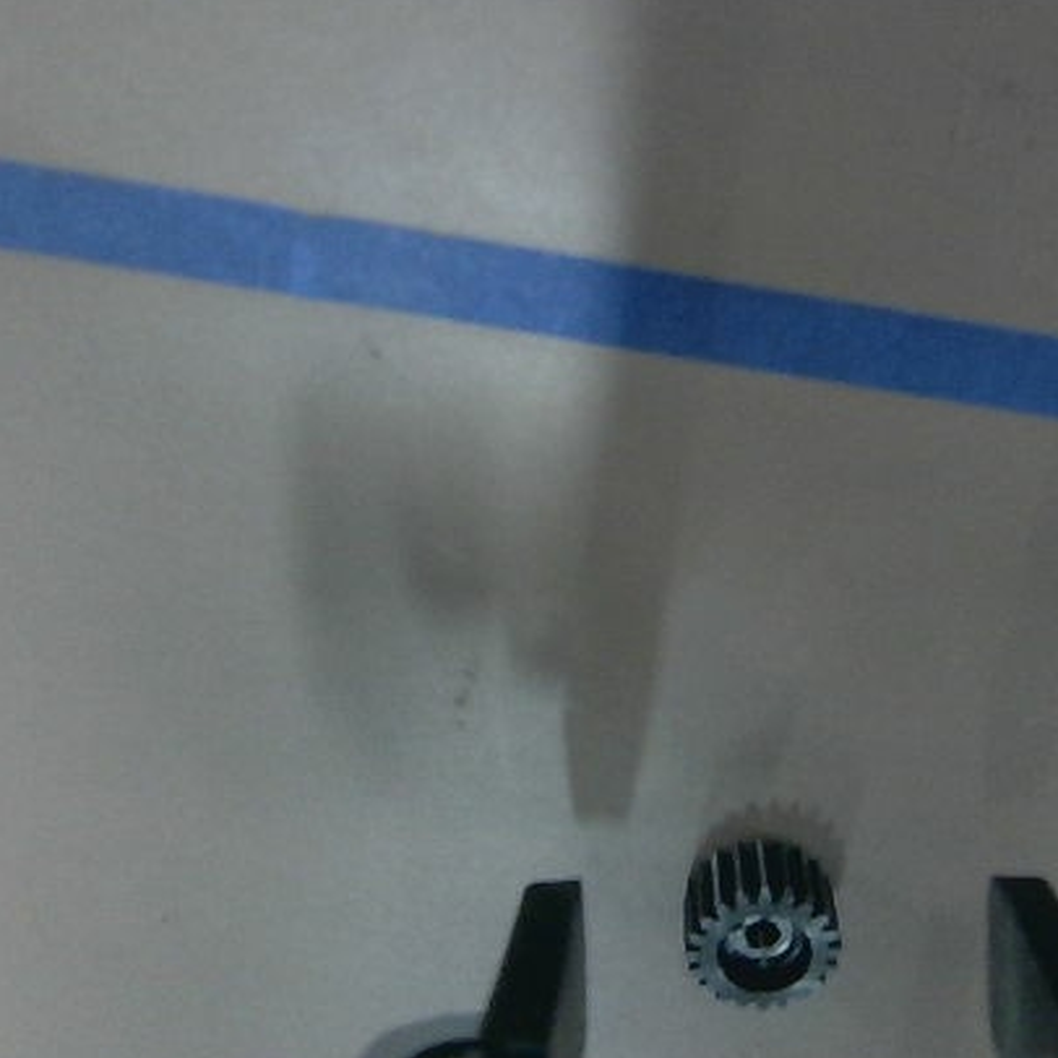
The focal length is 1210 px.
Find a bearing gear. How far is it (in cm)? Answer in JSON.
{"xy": [762, 915], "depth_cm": 16.6}
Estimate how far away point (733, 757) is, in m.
0.167
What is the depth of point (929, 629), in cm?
16.0
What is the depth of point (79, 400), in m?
0.144
